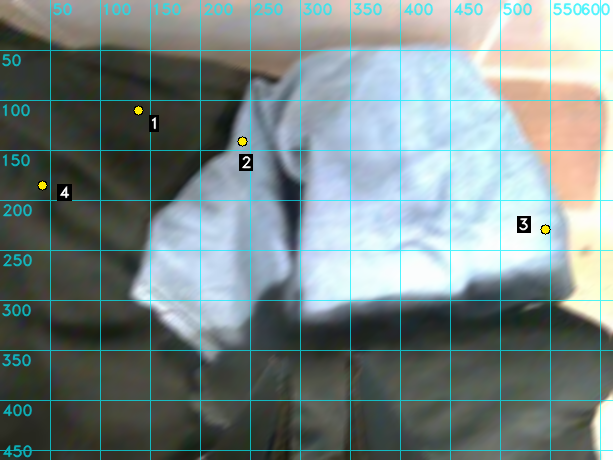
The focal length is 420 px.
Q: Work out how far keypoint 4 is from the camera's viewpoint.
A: 19.6 cm
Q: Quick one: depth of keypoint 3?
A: 16.8 cm
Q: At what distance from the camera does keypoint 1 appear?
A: 18.7 cm
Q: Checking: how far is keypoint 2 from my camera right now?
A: 17.8 cm
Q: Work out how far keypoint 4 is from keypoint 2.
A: 10.2 cm
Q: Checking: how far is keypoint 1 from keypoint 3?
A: 18.2 cm
